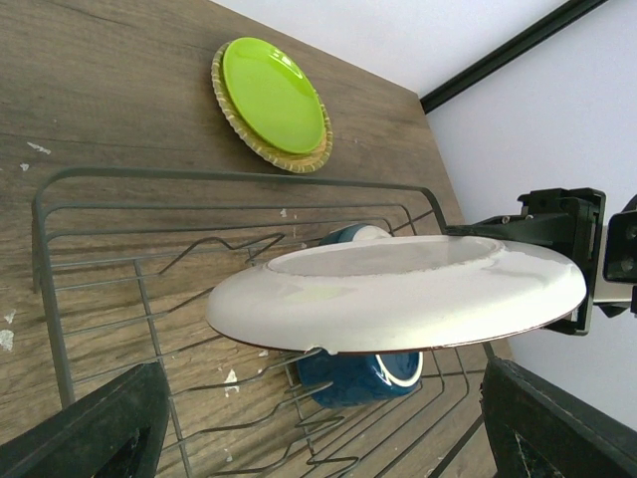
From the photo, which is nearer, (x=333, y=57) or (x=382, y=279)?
(x=382, y=279)

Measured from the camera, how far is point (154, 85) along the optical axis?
381mm

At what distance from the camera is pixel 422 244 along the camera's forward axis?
252 millimetres

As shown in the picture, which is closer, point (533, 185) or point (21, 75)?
point (21, 75)

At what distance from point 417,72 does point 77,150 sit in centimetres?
67.7

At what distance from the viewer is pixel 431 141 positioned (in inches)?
32.63

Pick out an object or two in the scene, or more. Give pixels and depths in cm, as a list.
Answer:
- mug [364, 372]: 32.1 cm
- green plate [274, 101]: 47.5 cm

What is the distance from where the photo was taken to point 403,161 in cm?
70.4

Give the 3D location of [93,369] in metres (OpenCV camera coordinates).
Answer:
(-0.157, 0.087, 0.264)

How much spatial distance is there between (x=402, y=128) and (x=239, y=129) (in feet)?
1.407

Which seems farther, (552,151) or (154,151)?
(552,151)

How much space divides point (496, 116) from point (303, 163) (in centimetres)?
54.7

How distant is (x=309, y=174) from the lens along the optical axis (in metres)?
0.502

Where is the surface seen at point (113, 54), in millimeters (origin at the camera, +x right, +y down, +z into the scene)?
(-195, -176, 361)

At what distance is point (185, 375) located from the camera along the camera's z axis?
30.6cm

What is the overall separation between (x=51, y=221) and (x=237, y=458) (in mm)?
230

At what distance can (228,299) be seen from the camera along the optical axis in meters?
0.180

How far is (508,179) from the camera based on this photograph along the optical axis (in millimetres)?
803
